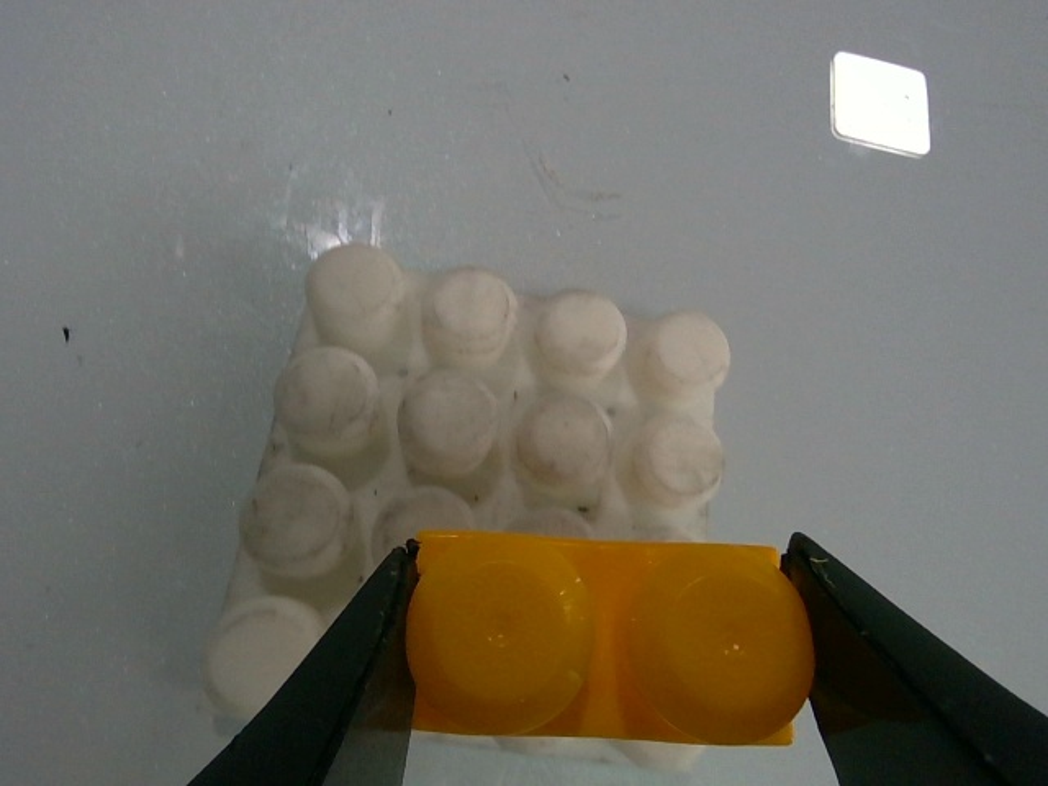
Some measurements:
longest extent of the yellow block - 52 millimeters
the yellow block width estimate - 26 millimeters
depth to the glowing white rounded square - 265 millimeters
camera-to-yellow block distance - 84 millimeters
